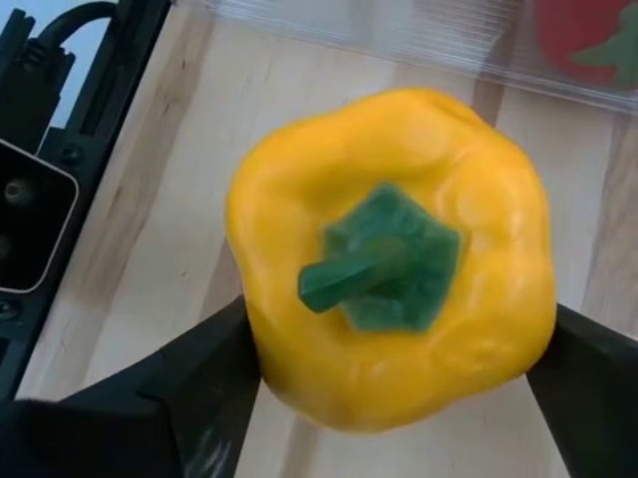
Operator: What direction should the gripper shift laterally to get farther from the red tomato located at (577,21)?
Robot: left
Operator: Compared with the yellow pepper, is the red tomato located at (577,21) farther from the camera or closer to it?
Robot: farther
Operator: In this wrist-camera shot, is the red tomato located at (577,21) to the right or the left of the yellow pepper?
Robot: right
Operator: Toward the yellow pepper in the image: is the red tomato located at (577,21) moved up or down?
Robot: down
